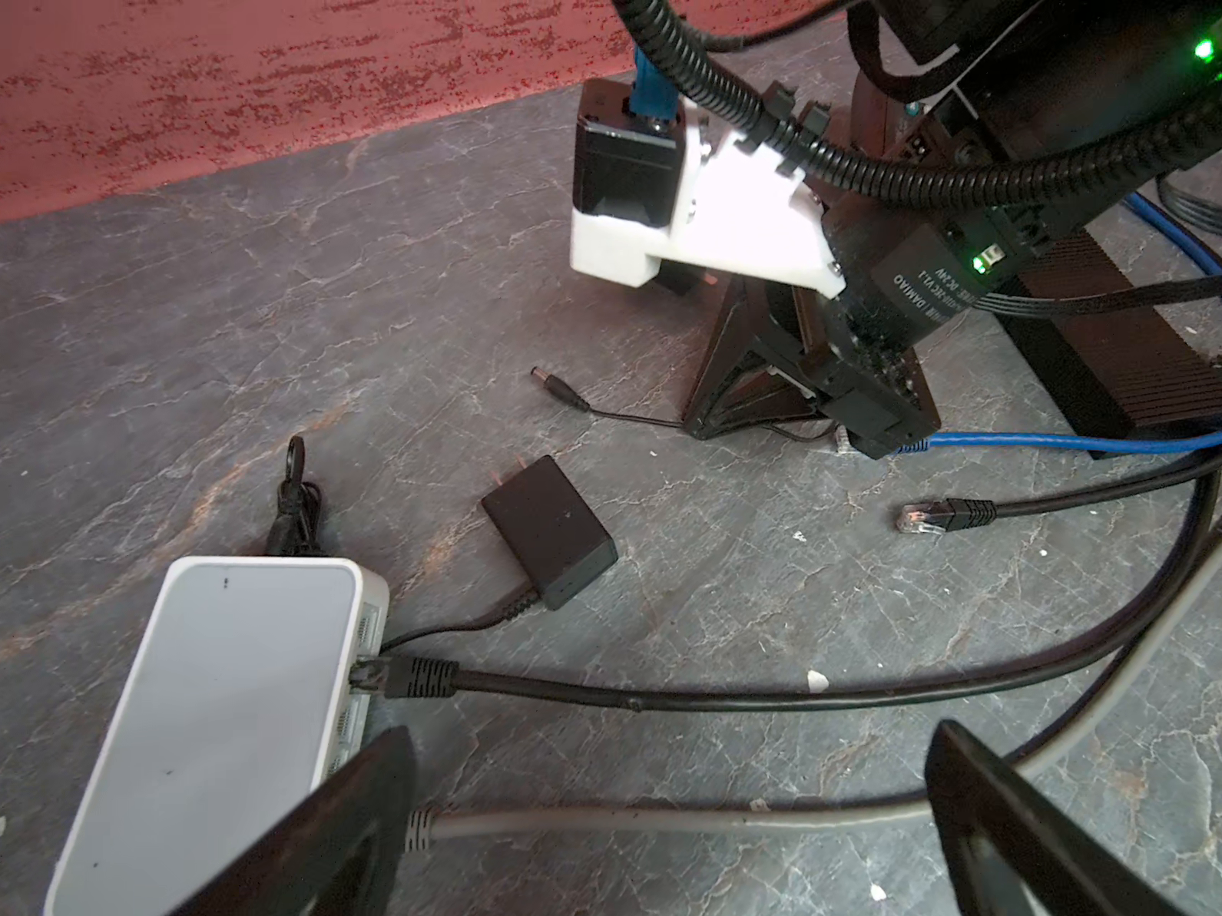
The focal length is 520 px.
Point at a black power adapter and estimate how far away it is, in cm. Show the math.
Location: (549, 526)
Edges: (511, 477), (587, 584)
Span in the image = sqrt((587 - 511)**2 + (584 - 477)**2) = 131 px
Physical span ~ 5.3 cm
Depth = focal length * physical span / span in the image = 520 * 5.3 / 131 = 21.0 cm
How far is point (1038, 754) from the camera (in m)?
0.192
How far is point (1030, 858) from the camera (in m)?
0.068
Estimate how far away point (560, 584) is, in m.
0.205
